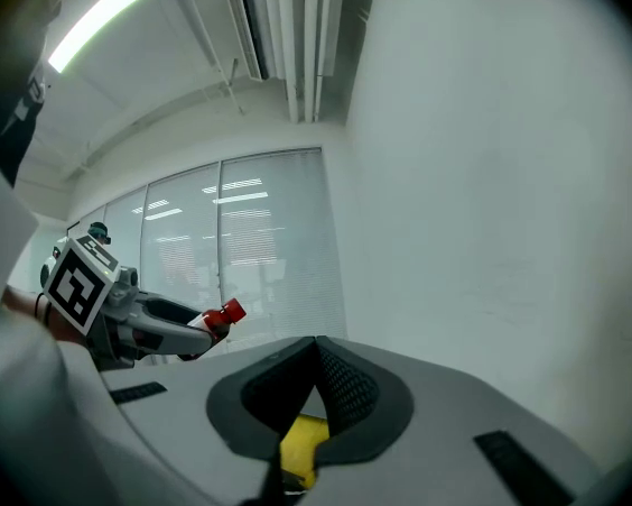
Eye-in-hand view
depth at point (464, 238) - 17.5 in
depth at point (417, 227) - 27.8 in
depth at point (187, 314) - 7.8 in
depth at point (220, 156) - 62.5 in
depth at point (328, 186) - 60.2 in
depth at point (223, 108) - 65.2 in
